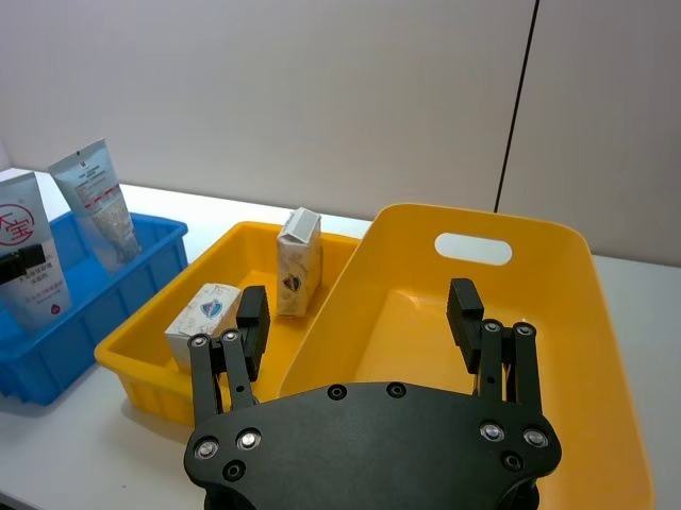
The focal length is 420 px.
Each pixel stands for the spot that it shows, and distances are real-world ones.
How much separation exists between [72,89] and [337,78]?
452 mm

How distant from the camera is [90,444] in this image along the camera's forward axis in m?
0.342

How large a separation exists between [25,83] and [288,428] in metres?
0.837

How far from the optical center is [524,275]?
1.401ft

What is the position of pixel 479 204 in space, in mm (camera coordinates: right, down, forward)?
(184, -66, 559)

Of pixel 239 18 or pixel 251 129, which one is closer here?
pixel 239 18

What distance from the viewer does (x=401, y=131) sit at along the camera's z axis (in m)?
0.533

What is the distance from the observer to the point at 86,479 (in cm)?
31.8

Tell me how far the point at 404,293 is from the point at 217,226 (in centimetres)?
30.4

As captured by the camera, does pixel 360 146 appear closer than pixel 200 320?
No

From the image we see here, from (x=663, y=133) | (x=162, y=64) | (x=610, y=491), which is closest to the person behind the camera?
(x=610, y=491)

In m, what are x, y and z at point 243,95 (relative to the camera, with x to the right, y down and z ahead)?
(-0.136, -0.219, 0.574)

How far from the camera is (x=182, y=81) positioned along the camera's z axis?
593 millimetres

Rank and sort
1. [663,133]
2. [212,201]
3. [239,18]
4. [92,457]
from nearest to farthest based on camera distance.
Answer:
[92,457] < [663,133] < [239,18] < [212,201]

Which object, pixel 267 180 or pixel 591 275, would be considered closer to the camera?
pixel 591 275

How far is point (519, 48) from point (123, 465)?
0.539 metres

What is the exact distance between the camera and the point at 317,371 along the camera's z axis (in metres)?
0.301

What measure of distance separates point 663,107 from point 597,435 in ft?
1.193

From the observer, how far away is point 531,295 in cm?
42.9

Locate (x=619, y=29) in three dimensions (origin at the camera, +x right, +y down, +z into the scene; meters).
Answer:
(0.272, -0.220, 0.405)

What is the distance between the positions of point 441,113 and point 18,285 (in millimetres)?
473

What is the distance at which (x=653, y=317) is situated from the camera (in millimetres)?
454

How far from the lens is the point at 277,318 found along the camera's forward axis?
0.450 meters
